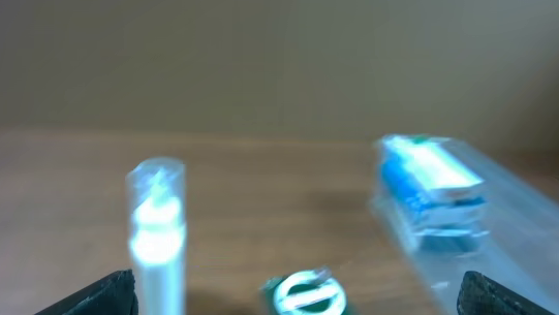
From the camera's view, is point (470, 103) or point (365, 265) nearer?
point (365, 265)

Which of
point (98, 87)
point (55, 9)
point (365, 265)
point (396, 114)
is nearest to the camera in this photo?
point (365, 265)

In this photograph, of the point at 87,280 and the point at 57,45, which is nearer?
the point at 87,280

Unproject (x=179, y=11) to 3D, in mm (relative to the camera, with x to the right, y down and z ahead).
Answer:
(-150, -220, 522)

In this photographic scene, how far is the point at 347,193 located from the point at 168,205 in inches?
12.77

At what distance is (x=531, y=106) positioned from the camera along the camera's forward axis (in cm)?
72.0

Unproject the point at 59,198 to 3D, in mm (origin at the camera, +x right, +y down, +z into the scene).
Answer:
(-257, 49, 405)

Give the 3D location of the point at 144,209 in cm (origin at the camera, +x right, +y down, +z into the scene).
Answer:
(-8.4, 3.2, 21.3)

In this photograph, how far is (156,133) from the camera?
591mm

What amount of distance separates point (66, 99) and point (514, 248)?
0.691 metres

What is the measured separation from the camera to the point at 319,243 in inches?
15.15

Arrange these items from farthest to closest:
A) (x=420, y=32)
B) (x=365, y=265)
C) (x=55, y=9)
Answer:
(x=420, y=32), (x=55, y=9), (x=365, y=265)

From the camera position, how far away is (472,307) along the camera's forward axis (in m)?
0.084

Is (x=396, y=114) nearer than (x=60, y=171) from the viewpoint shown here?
No

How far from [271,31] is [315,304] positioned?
43.5cm

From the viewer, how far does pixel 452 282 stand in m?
0.348

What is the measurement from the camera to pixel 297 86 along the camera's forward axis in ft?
1.993

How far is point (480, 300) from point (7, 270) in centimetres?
37.3

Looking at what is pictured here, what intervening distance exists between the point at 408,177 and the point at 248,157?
0.262 meters

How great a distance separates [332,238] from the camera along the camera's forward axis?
395 mm

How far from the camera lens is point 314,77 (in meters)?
0.606

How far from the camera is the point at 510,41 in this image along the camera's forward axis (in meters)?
0.637

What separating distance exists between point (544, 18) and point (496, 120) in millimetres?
213
